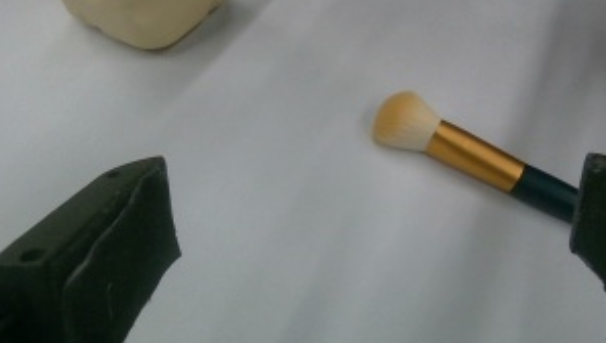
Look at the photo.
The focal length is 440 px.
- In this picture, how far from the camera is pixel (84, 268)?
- Maybe 2.7 inches.
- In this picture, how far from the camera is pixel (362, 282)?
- Maybe 7.7 inches.
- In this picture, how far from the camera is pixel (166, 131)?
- Maybe 9.3 inches.
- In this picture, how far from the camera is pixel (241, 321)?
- Maybe 7.3 inches.
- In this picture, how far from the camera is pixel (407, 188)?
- Maybe 8.7 inches.
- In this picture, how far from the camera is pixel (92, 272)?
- Maybe 2.7 inches.
